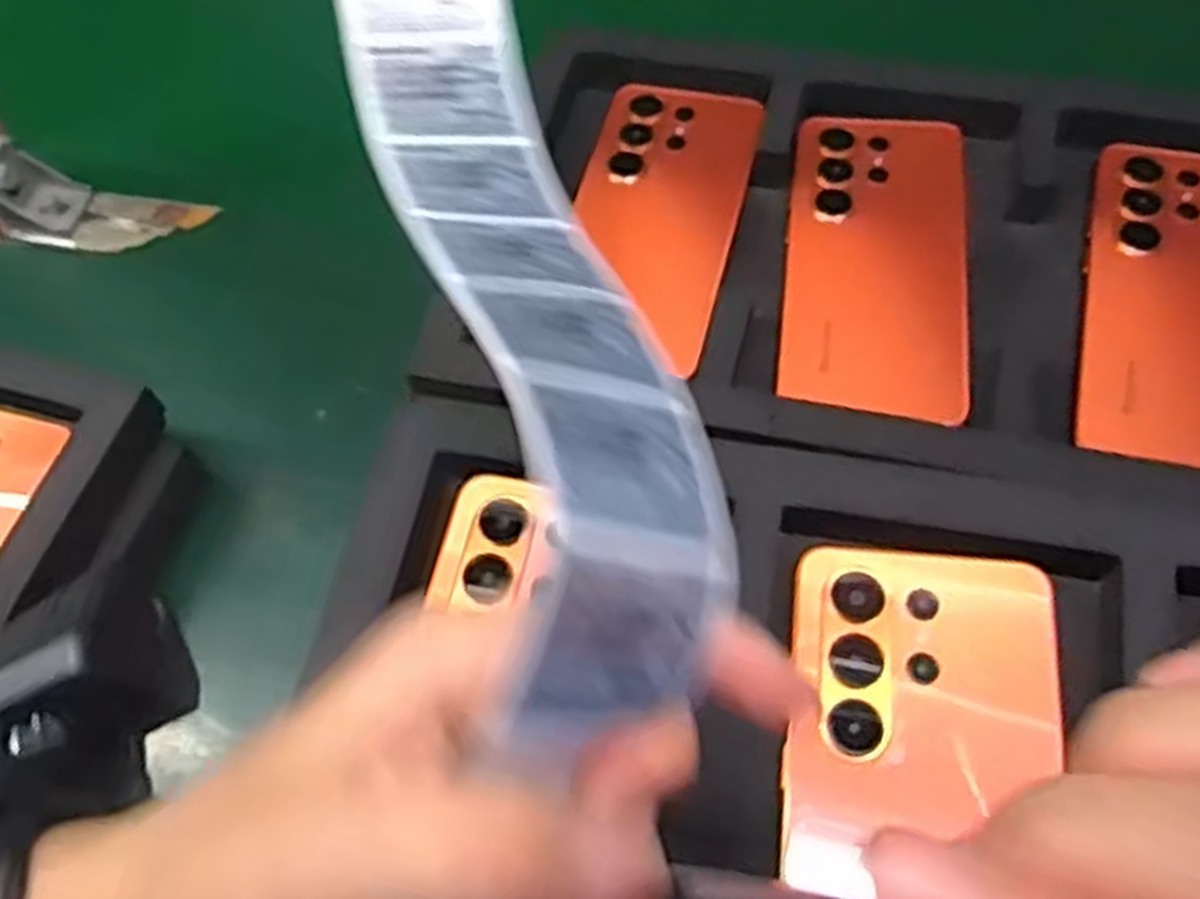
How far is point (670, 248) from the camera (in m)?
0.48
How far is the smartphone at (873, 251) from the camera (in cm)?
46.4
